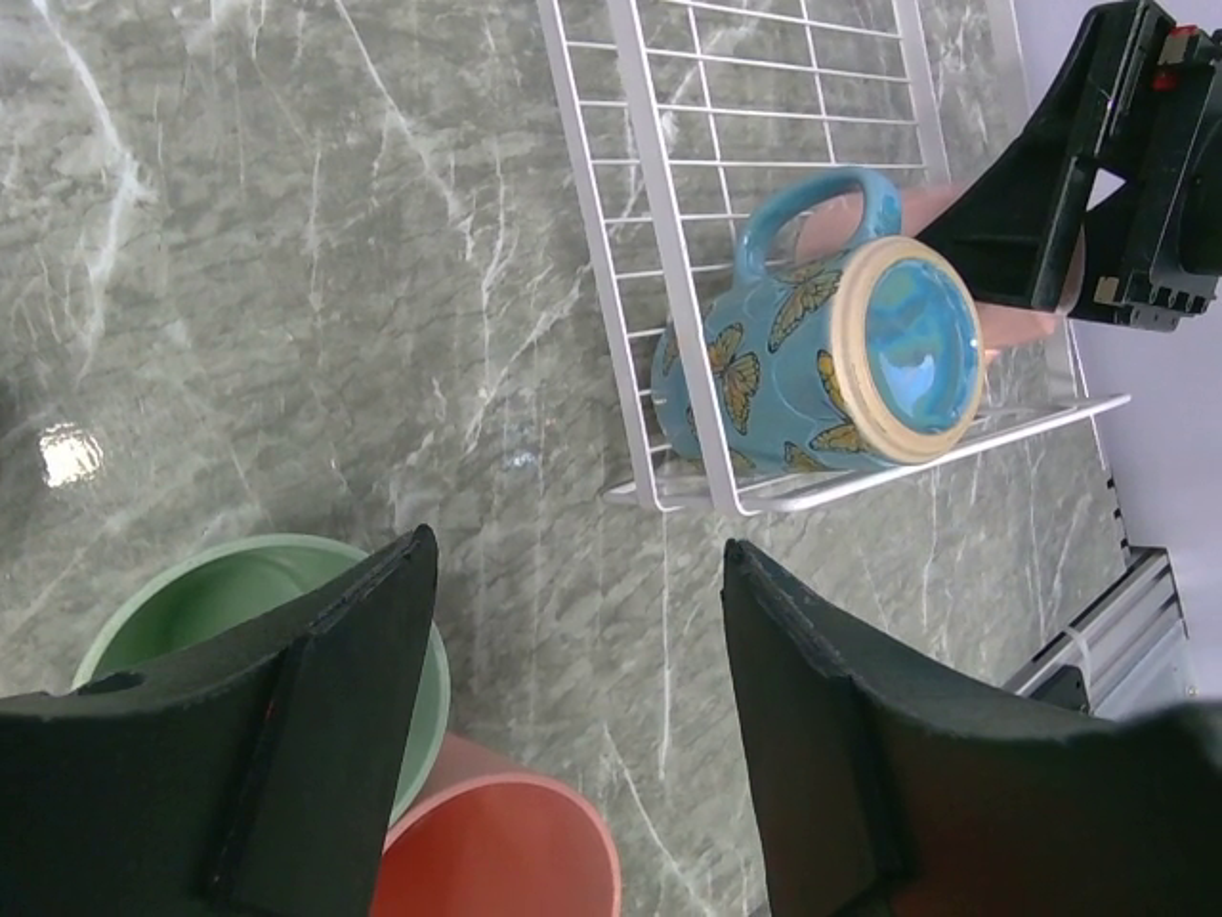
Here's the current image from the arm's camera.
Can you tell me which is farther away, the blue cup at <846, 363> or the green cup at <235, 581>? The green cup lies farther out.
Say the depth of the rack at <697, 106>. Around 42.6 cm.
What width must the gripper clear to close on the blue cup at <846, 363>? Roughly 10.0 cm.
